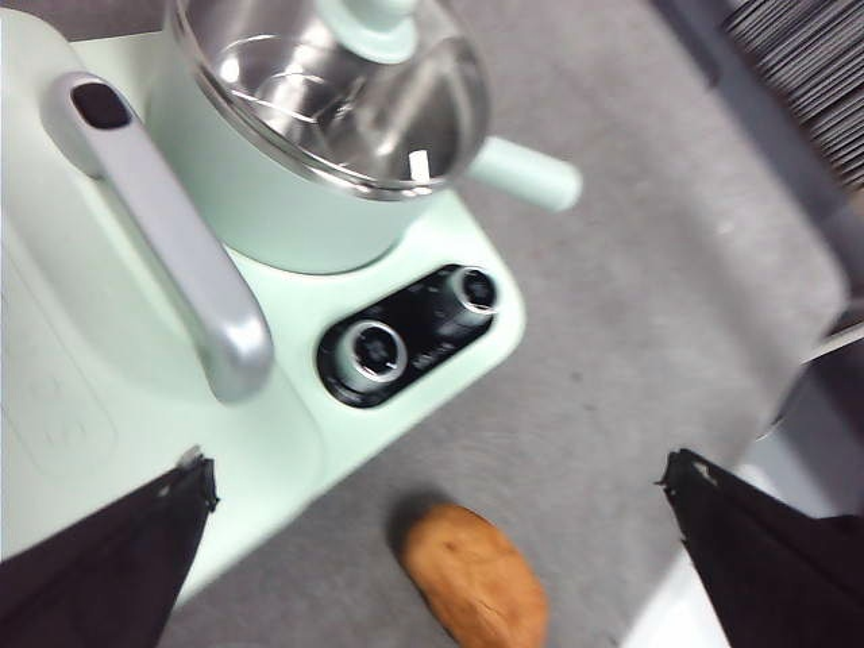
<question>So, are my fingers currently right of the knob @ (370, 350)? Return a boolean.</question>
<answer>True</answer>
<question>To reach the potato in this image, which way should the knob go vertically?</question>
<answer>Down.</answer>
<question>Which way should the gripper move sideways to line up with the potato, left or right?</question>
<answer>Right.</answer>
